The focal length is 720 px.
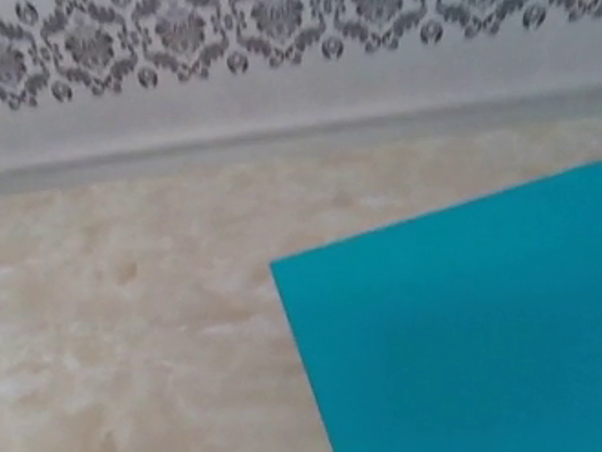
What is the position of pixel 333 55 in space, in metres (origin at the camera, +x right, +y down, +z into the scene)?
(0.019, -0.105, 0.469)

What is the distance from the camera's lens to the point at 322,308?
1.240ft

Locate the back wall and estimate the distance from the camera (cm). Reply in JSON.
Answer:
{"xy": [202, 35], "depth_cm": 45.6}

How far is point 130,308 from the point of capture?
39.5cm

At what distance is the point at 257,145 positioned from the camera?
0.492m

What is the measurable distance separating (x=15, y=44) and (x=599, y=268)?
36.4 centimetres

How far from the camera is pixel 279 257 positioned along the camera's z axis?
0.407 metres

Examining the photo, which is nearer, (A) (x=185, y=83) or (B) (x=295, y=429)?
(B) (x=295, y=429)

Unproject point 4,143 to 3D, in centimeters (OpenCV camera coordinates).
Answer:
(-21.0, -5.8, 50.3)

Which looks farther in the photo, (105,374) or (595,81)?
(595,81)

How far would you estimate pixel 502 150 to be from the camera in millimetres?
445

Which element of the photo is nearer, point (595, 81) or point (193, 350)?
point (193, 350)

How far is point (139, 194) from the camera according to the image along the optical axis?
460mm

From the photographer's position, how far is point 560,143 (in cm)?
44.2

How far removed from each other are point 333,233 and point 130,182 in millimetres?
145

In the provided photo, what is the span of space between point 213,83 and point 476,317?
0.761 ft

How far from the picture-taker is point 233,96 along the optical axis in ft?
1.595

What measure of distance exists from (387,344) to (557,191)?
5.46 inches
